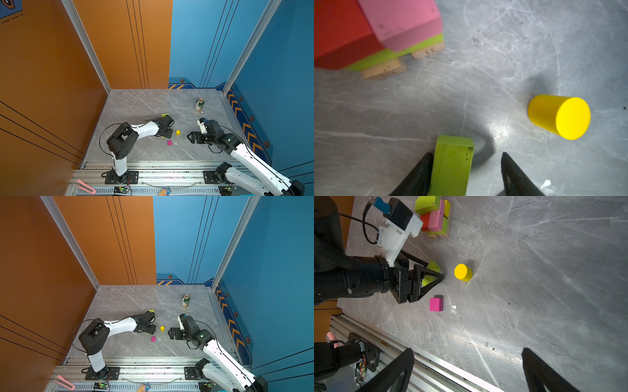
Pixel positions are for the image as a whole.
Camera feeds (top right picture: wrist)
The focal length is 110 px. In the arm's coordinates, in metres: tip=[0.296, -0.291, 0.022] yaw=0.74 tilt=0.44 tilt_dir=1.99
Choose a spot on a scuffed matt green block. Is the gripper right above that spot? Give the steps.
Scuffed matt green block: pixel (451, 169)
Where the gripper would land: (466, 159)
Offset right in the picture ≈ -0.013 m
Offset up in the picture ≈ -0.002 m
Picture right, in the arm's axes = (cos(yaw), sin(yaw)) = (cos(0.74), sin(0.74)) = (0.738, 0.674)
Picture up, in the arm's axes = (-sin(yaw), cos(yaw)) = (-0.674, 0.738)
Move = offset right · picture right + offset up · picture up = -0.013 · (0.738, 0.674) + (-0.002) · (-0.674, 0.738) = (-0.008, -0.010) m
New position = tip + move = (0.296, -0.291) + (-0.008, -0.010) = (0.288, -0.301) m
Distance to move = √((-0.008)² + (-0.010)²) = 0.013 m
Lined up (within 0.02 m)? 0.013 < 0.02, so yes
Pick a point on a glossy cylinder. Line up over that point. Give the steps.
Glossy cylinder: pixel (558, 117)
Where the gripper would land: (466, 159)
Offset right in the picture ≈ 0.063 m
Offset up in the picture ≈ 0.037 m
Picture right, in the arm's axes = (cos(yaw), sin(yaw)) = (cos(0.74), sin(0.74)) = (0.738, 0.674)
Picture up, in the arm's axes = (-sin(yaw), cos(yaw)) = (-0.674, 0.738)
Move = offset right · picture right + offset up · picture up = 0.063 · (0.738, 0.674) + 0.037 · (-0.674, 0.738) = (0.022, 0.070) m
New position = tip + move = (0.296, -0.291) + (0.022, 0.070) = (0.318, -0.221) m
Distance to move = √(0.022² + 0.070²) = 0.073 m
Lined up before the move (within 0.02 m)? 0.073 ≥ 0.02, so no
